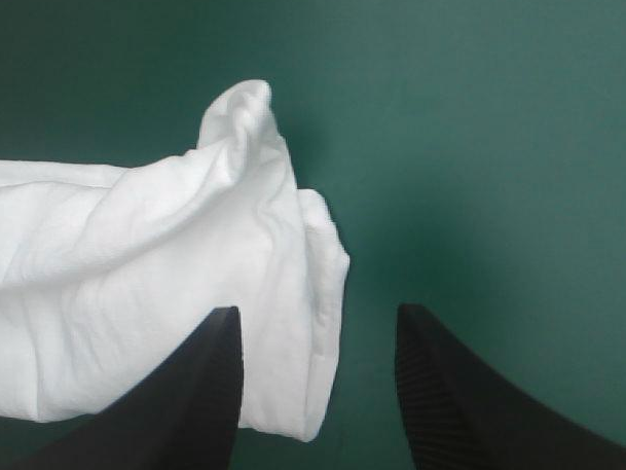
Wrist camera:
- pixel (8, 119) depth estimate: 27 cm
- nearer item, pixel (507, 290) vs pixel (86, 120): pixel (507, 290)
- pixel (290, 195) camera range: 22 cm
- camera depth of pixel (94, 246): 23 cm
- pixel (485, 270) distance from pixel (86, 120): 21 cm
